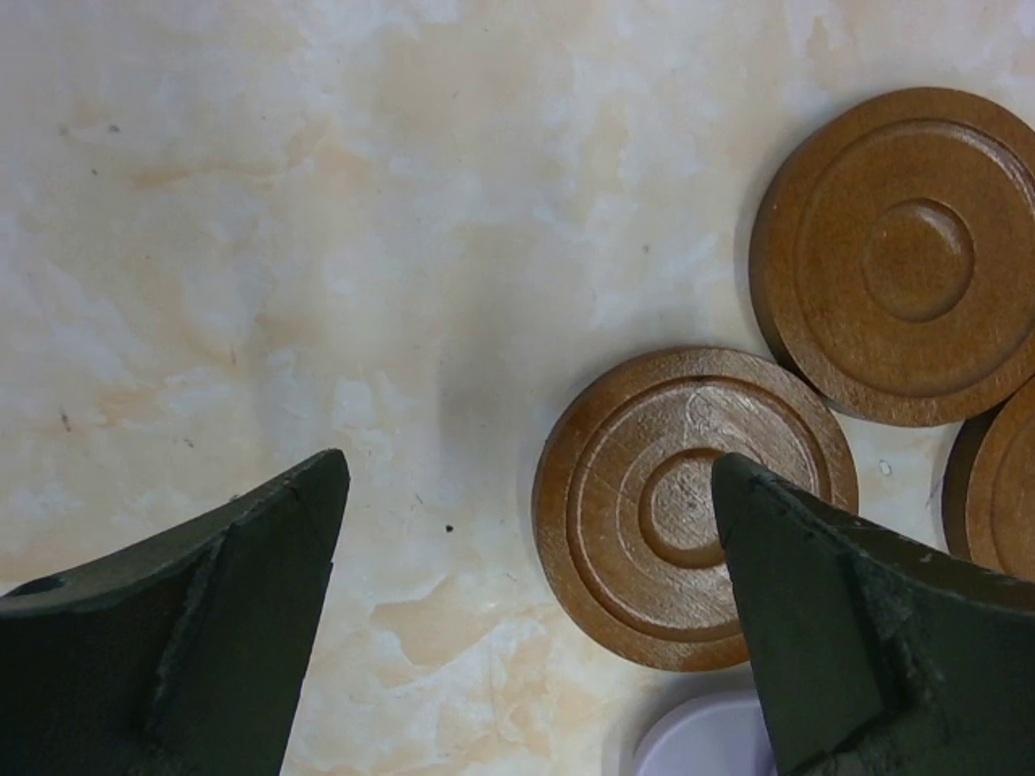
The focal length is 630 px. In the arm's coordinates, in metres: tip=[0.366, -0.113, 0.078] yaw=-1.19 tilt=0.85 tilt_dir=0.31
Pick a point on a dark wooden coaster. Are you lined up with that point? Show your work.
Dark wooden coaster: at (990, 472)
Spot straight below the gripper: (518, 441)
Error right in the picture ≈ 0.160 m
Error up in the picture ≈ -0.012 m
Picture right, in the arm's axes = (cos(yaw), sin(yaw)) = (cos(-1.19), sin(-1.19)) = (0.372, -0.928)
Picture up, in the arm's axes = (-sin(yaw), cos(yaw)) = (0.928, 0.372)
Move = error right * picture right + error up * picture up = 0.160 * (0.372, -0.928) + (-0.012) * (0.928, 0.372) = (0.048, -0.153) m
Goal = tip + move = (0.366, -0.113) + (0.048, -0.153) = (0.414, -0.266) m
Length of the move = sqrt(0.048^2 + (-0.153)^2) = 0.160 m
Lined up (within 0.02 m)? 0.160 >= 0.02, so no
